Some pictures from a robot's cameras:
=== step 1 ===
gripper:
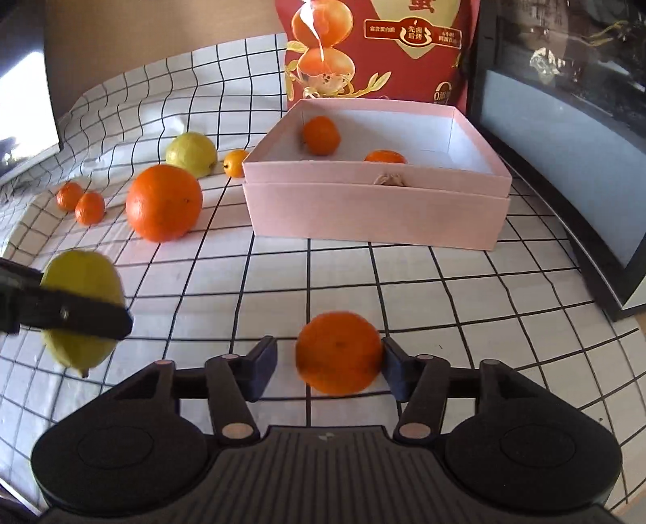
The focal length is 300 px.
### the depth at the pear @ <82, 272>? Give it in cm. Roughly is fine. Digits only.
12

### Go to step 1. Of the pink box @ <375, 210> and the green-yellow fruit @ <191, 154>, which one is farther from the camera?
green-yellow fruit

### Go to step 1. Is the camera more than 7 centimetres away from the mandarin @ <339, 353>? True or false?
true

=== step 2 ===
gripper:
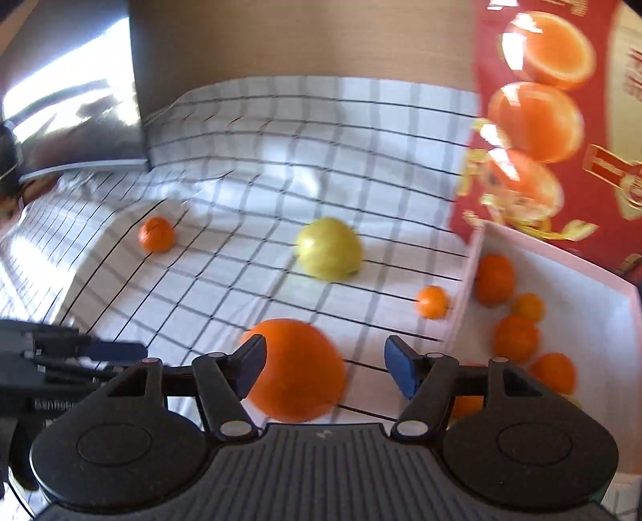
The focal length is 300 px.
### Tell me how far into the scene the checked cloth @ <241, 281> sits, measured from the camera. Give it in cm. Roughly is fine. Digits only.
30

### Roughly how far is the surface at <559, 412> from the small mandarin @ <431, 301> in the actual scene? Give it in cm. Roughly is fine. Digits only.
20

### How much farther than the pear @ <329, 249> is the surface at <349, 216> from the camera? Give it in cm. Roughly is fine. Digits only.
9

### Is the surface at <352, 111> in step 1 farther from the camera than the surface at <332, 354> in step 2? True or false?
true

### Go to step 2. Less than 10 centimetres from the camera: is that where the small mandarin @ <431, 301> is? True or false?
false

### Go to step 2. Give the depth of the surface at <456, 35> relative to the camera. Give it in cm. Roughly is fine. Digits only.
22

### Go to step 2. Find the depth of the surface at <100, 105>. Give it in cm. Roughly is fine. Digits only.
29

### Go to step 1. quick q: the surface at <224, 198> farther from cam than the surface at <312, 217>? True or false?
true

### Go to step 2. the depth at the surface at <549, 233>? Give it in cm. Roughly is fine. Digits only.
22

